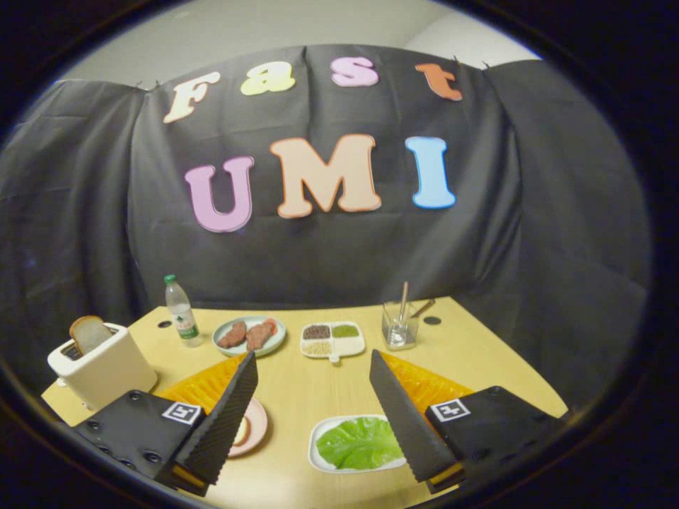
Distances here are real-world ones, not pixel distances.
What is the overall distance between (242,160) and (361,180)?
44.4 centimetres

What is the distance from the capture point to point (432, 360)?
1.533 feet

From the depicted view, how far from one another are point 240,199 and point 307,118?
1.397 ft

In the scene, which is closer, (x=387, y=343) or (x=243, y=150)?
(x=387, y=343)

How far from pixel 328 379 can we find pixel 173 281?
45.9 centimetres

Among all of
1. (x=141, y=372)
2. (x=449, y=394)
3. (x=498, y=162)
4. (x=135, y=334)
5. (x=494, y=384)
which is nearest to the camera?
(x=449, y=394)

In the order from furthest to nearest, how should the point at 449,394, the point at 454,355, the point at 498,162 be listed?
the point at 498,162
the point at 454,355
the point at 449,394

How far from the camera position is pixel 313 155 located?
738 millimetres

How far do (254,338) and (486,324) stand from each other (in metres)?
0.985

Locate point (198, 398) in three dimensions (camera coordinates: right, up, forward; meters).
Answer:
(-0.062, -0.074, 0.070)

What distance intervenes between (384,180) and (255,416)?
83.5cm

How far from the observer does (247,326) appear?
2.101 ft

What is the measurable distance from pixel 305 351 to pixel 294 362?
41 millimetres

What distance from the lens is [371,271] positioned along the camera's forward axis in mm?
839

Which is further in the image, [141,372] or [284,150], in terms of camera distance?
[284,150]

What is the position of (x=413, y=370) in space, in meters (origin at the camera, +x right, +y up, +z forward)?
(0.043, -0.074, 0.111)

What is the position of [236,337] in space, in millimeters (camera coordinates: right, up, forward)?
(-279, -261, 553)

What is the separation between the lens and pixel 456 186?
772 mm

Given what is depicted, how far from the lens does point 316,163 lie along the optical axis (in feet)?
2.442

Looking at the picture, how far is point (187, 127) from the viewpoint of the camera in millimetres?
686

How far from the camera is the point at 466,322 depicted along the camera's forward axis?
62.3 cm

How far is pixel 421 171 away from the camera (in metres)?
0.759

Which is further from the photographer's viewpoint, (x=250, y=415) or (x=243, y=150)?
(x=243, y=150)
